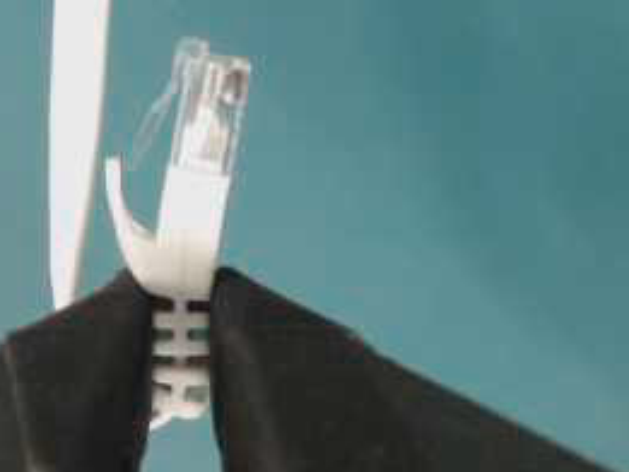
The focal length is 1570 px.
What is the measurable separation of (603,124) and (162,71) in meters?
0.065

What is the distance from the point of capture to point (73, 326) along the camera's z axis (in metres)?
0.126

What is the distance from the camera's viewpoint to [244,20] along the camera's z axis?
232mm

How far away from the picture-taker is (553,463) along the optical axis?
3.80 inches

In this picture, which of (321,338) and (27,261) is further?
(27,261)

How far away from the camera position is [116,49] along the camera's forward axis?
0.764ft

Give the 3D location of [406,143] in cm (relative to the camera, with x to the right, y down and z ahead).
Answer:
(1.3, -1.4, 23.1)

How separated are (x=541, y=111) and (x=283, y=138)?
0.037 meters

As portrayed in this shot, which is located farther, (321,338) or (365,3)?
(365,3)

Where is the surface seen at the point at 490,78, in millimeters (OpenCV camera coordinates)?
(25, -23, 231)

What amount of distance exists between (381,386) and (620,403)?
0.124m

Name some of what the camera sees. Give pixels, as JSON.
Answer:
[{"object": "clear plug", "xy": [210, 119]}]

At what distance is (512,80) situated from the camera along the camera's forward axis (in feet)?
0.756

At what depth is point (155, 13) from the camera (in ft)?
0.764

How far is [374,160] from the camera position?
231 mm

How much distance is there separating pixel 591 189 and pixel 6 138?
0.086m

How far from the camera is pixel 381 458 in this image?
9.6 cm
